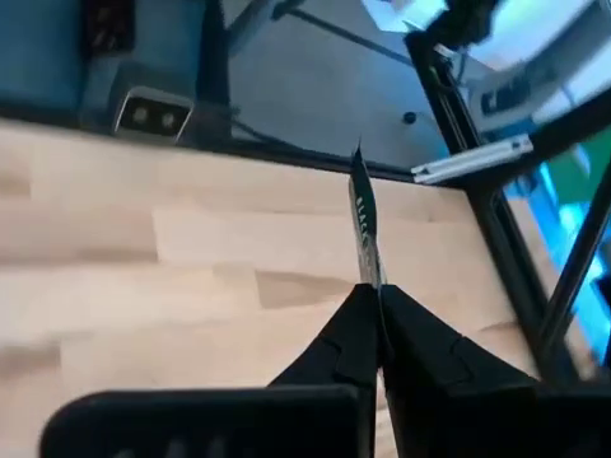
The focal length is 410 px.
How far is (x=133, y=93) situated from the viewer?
29.9 centimetres

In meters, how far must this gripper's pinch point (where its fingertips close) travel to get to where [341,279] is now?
0.27

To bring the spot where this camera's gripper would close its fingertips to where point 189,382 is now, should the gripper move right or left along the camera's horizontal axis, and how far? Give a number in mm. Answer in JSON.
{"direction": "left", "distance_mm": 94}

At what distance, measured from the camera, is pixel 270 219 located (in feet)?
1.20

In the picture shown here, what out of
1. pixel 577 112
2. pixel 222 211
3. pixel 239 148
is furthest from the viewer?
pixel 577 112

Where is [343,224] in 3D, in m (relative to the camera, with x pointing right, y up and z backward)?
(0.039, 0.004, -0.414)

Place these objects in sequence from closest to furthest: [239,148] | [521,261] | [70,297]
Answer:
1. [70,297]
2. [239,148]
3. [521,261]

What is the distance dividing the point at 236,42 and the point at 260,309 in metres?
0.30

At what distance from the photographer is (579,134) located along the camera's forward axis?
430mm

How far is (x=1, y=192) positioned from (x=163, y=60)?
185mm

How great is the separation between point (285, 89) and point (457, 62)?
1.352 feet

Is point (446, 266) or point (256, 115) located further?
point (446, 266)

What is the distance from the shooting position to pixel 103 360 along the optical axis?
25.0 centimetres

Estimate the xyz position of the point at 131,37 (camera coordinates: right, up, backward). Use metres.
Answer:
(-0.152, 0.168, -0.375)

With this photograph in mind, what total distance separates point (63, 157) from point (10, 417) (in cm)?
16.2

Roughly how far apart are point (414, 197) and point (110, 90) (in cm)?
34.4

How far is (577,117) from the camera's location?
0.43m

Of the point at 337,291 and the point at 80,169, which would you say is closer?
the point at 80,169

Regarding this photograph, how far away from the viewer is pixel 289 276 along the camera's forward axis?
0.35 m

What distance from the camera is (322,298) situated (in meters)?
0.36

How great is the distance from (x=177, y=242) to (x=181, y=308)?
5.0 cm

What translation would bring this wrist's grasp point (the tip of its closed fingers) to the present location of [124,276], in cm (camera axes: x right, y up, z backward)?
(-13.7, -1.2, -17.0)

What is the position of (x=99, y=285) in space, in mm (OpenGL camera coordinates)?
(-127, -35, -268)

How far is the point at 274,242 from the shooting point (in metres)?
0.36

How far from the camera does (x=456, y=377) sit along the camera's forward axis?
58 millimetres

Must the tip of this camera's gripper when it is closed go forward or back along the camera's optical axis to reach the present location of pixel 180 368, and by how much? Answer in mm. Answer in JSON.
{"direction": "forward", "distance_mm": 162}

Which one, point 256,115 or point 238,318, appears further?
point 256,115
